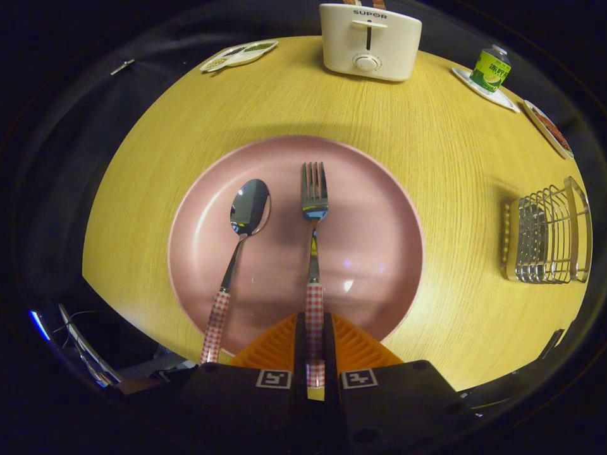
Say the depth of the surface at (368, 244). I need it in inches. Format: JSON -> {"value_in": 6.2}
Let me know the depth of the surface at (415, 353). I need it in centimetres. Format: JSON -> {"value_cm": 13.2}
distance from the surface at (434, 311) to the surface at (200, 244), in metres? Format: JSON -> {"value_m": 0.222}
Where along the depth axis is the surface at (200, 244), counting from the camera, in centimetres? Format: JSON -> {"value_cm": 17.6}
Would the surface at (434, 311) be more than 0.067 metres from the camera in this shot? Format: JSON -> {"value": true}
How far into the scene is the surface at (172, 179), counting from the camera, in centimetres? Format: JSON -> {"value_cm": 21.7}
